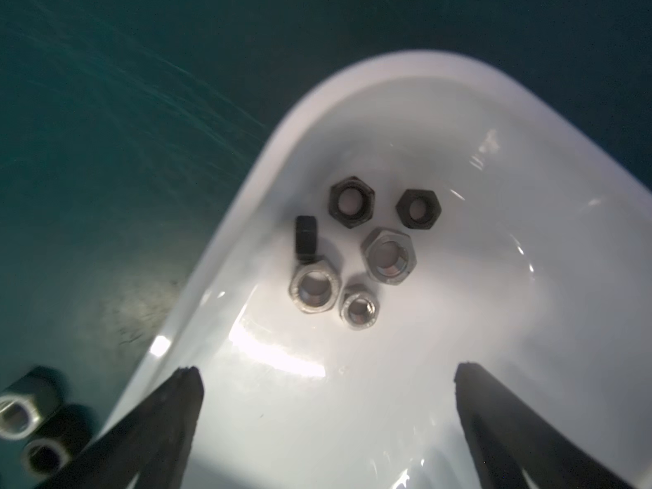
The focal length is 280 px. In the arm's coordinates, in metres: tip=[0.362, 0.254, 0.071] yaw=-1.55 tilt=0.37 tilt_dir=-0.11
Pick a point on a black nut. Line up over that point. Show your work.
Black nut: pixel (358, 216)
Where the gripper would land: (326, 329)
Error right in the picture ≈ 0.014 m
Error up in the picture ≈ 0.057 m
Picture right, in the arm's axes = (cos(yaw), sin(yaw)) = (cos(-1.55), sin(-1.55)) = (0.021, -1.000)
Picture up, in the arm's axes = (-sin(yaw), cos(yaw)) = (1.000, 0.021)
Move = error right × picture right + error up × picture up = 0.014 × (0.021, -1.000) + 0.057 × (1.000, 0.021) = (0.057, -0.013) m
Target = tip + move = (0.362, 0.254) + (0.057, -0.013) = (0.419, 0.241) m
Length of the move = √(0.057² + (-0.013)²) = 0.058 m
Lined up already (within 0.02 m)? 0.058 ≥ 0.02, so no
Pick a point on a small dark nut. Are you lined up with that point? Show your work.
Small dark nut: pixel (305, 240)
Where the gripper would land: (326, 329)
Error right in the picture ≈ -0.011 m
Error up in the picture ≈ 0.046 m
Picture right, in the arm's axes = (cos(yaw), sin(yaw)) = (cos(-1.55), sin(-1.55)) = (0.021, -1.000)
Picture up, in the arm's axes = (-sin(yaw), cos(yaw)) = (1.000, 0.021)
Move = error right × picture right + error up × picture up = -0.011 × (0.021, -1.000) + 0.046 × (1.000, 0.021) = (0.046, 0.012) m
Target = tip + move = (0.362, 0.254) + (0.046, 0.012) = (0.408, 0.266) m
Length of the move = √(0.046² + 0.012²) = 0.048 m
Lined up (within 0.02 m)? 0.048 ≥ 0.02, so no
